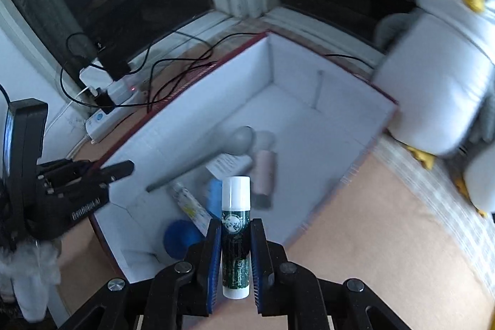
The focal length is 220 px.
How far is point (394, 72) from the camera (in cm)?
20.6
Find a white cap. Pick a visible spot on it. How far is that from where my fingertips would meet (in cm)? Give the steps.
Where the fingertips would meet: at (236, 229), depth ≈ 12.9 cm
White cap: at (235, 187), depth ≈ 11.4 cm
Forward = object depth - fingertip depth = 11.4 - 12.9 = -1.5 cm
Right of the fingertips ≈ -0.1 cm
Down from the fingertips ≈ -2.7 cm
Straight-line distance = √(forward² + right² + down²) = √((-1.5)² + (-0.1)² + (-2.7)²) = 3.1 cm
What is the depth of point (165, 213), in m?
0.27
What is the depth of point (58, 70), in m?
0.26
